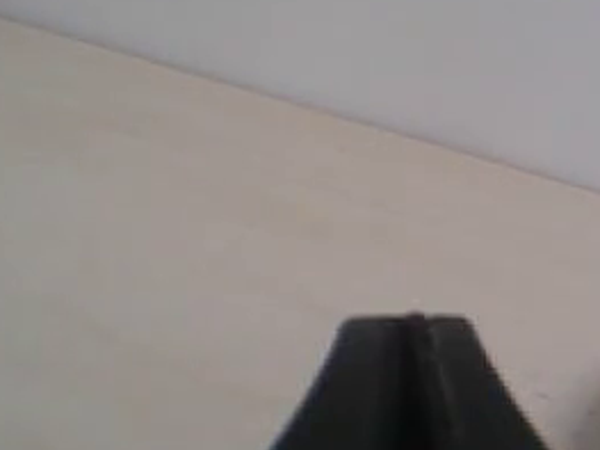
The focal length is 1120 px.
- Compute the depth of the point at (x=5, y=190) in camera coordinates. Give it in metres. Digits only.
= 0.549
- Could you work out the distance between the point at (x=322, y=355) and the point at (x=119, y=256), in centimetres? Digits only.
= 10.4
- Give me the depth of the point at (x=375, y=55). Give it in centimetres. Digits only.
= 68.0
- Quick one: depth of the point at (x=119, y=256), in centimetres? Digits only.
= 52.2
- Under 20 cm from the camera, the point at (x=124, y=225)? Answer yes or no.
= No
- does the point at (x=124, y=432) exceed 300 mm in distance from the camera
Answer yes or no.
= Yes
